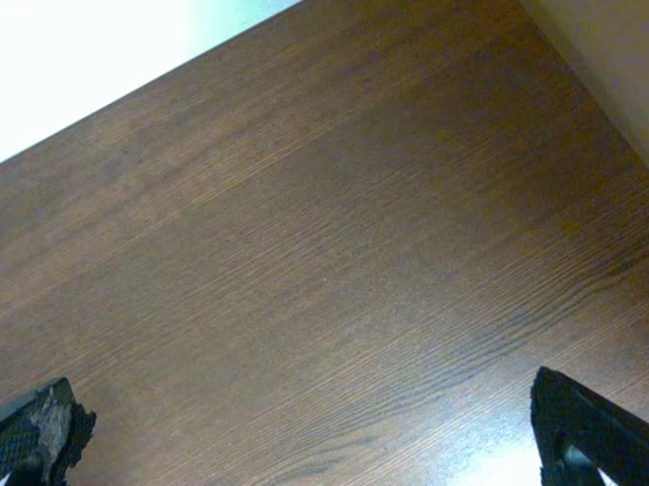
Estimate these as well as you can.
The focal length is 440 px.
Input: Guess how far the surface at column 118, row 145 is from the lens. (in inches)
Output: Estimated at 17.2 inches.
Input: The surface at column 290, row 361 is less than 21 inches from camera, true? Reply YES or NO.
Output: YES
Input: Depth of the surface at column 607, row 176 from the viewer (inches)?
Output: 18.3 inches or so.
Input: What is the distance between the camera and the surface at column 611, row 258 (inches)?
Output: Around 17.7 inches.
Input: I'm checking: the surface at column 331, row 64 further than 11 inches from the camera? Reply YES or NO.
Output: YES
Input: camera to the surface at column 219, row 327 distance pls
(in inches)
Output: Looks like 16.1 inches.
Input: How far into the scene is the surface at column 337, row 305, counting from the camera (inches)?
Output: The depth is 16.6 inches.
